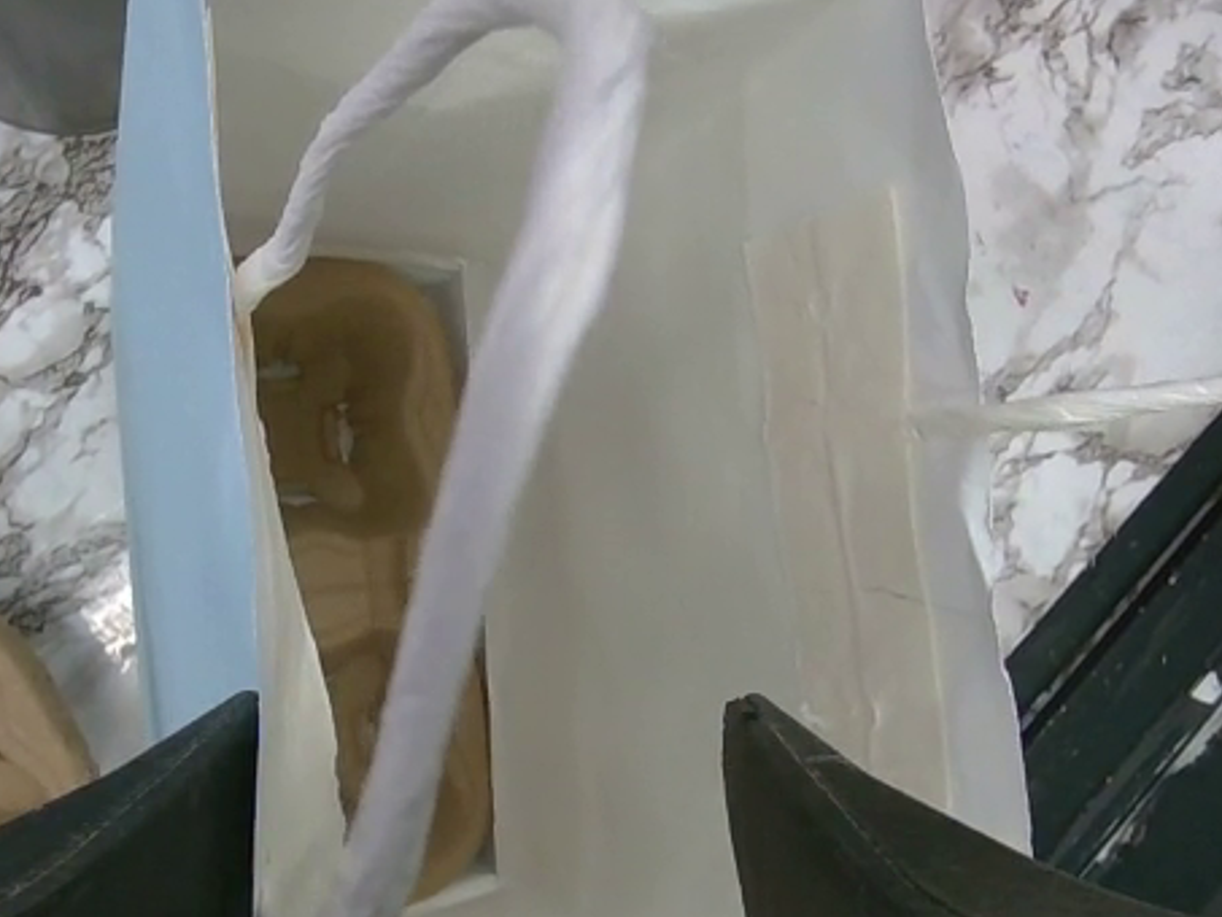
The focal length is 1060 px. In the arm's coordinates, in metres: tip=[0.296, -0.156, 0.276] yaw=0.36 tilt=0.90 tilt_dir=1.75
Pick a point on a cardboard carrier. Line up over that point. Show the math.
Cardboard carrier: at (349, 438)
Going straight down, the gripper lands at: (383, 645)
Offset right in the picture ~ -0.011 m
Offset up in the picture ~ 0.074 m
Picture right, in the arm's axes = (cos(yaw), sin(yaw)) = (cos(0.36), sin(0.36)) = (0.936, 0.352)
Picture up, in the arm's axes = (-sin(yaw), cos(yaw)) = (-0.352, 0.936)
Move = offset right * picture right + offset up * picture up = -0.011 * (0.936, 0.352) + 0.074 * (-0.352, 0.936) = (-0.036, 0.065) m
New position = tip + move = (0.296, -0.156) + (-0.036, 0.065) = (0.260, -0.091) m
Distance to move = sqrt((-0.036)**2 + 0.065**2) = 0.074 m
Lined up before moving (within 0.02 m)? 0.074 >= 0.02, so no
